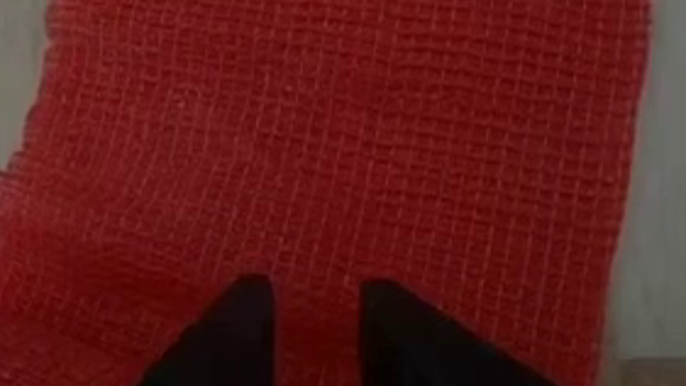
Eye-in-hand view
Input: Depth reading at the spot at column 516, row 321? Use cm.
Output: 11.1
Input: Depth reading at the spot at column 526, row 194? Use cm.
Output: 11.5
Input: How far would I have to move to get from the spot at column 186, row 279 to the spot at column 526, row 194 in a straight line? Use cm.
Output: 5.1
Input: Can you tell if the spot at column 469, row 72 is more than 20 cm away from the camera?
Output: no
